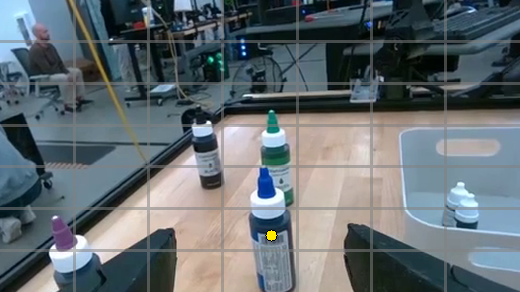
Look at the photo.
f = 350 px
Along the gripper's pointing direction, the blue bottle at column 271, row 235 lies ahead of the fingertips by 0.146 m.
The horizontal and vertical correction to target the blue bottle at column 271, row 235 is 0.026 m to the right and 0.084 m down.
